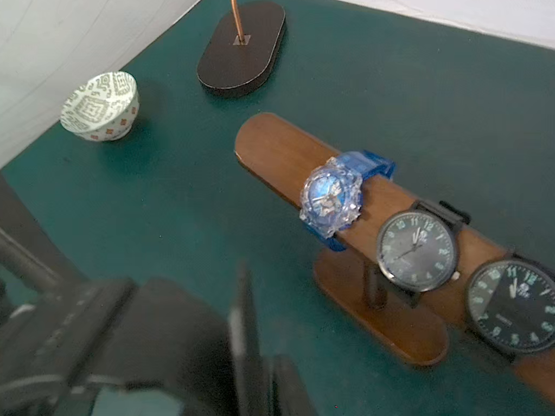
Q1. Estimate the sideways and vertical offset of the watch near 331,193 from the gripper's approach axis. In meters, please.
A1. Right 0.053 m, down 0.020 m.

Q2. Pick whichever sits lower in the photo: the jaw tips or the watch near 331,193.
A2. The jaw tips.

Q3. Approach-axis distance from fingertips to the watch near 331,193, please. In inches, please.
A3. About 4.9 in.

